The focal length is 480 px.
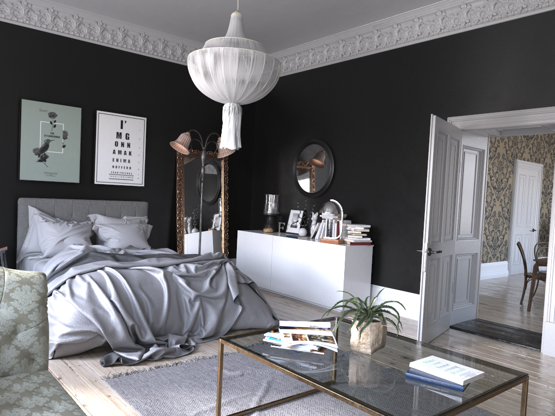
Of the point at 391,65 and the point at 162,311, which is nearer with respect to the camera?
the point at 162,311

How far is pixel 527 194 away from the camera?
1085cm

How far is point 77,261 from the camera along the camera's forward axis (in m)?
4.90

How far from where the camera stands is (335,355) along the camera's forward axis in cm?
280

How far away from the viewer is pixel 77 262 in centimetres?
491

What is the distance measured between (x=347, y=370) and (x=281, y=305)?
4.03 metres

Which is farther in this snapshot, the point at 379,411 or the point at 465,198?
the point at 465,198

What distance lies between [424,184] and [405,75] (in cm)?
148

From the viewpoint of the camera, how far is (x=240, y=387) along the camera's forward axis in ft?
12.1

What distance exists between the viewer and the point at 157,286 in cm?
476

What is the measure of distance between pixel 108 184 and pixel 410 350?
17.7ft

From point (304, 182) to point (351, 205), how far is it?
3.42 ft

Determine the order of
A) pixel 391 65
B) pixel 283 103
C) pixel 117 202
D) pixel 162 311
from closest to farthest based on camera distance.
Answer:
pixel 162 311, pixel 391 65, pixel 117 202, pixel 283 103

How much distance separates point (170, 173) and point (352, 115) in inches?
118

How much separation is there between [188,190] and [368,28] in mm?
3686

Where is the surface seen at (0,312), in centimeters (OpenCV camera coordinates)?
(-153, 53, 265)

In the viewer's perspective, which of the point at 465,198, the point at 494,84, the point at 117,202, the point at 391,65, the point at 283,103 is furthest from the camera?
the point at 283,103

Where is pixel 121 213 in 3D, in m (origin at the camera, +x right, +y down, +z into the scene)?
(-2.30, -0.07, 7.08)

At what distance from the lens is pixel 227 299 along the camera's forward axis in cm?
512

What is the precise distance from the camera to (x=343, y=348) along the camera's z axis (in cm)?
295

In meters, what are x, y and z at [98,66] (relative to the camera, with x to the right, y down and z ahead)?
(-2.57, -2.17, 6.89)

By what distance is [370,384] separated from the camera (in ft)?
7.85

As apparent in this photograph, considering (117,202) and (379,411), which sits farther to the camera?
(117,202)
